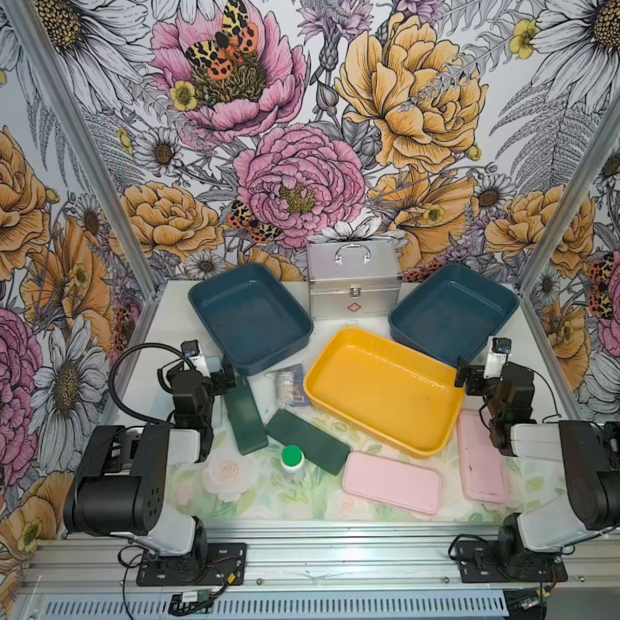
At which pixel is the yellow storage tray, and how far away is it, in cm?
(354, 374), 102.7 cm
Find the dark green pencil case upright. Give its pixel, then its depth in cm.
(249, 434), 91.4 cm
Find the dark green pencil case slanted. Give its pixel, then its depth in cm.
(326, 452), 88.2 cm
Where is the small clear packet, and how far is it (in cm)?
(291, 390), 96.5 cm
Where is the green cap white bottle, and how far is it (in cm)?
(292, 457), 79.2 cm
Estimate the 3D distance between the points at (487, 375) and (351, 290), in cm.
41.1
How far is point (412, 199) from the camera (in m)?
1.046
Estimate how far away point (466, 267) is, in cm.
122.0
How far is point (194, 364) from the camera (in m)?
0.804
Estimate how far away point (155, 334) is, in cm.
112.8
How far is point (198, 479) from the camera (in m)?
0.863
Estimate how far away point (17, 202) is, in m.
0.728
